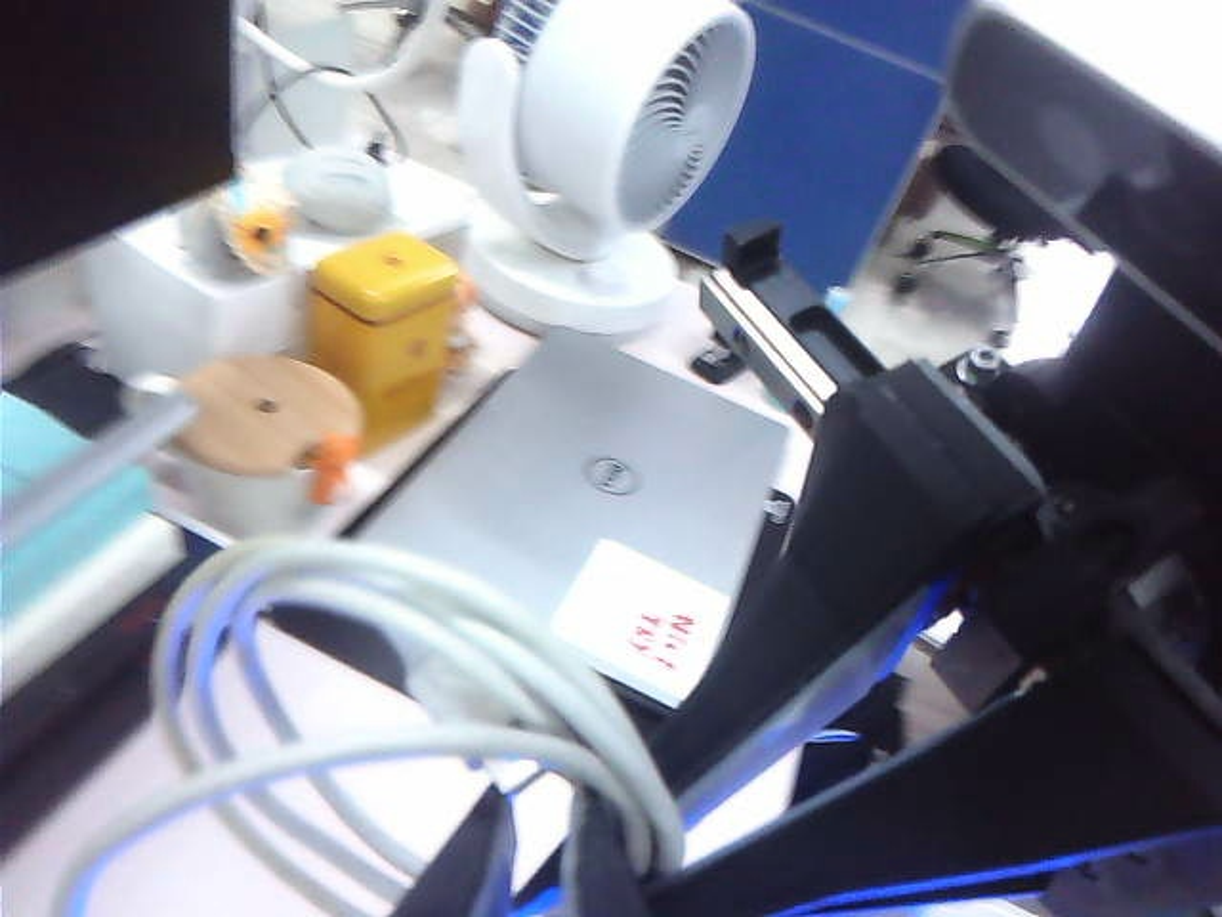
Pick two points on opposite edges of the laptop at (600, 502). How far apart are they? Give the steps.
Physical size ≈ 22.8 cm
Opposite edges: (457, 431), (744, 574)
Size in pixels = √((744 - 457)² + (574 - 431)²) = 321 px
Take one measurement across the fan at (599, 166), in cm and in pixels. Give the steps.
Physical size ≈ 21.0 cm
Opposite edges: (468, 166), (711, 166)
Size in pixels = 711 - 468 = 243 px
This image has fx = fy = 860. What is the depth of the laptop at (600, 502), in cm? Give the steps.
Distance from the camera = focal length × physical size / size in pixels = 860 × 22.8 / 321 = 61.1 cm
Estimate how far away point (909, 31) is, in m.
1.855
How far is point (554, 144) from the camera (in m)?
0.674
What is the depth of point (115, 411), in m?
0.571
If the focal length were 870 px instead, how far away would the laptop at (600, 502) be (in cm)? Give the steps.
Distance from the camera = focal length × physical size / size in pixels = 870 × 22.8 / 321 = 61.8 cm
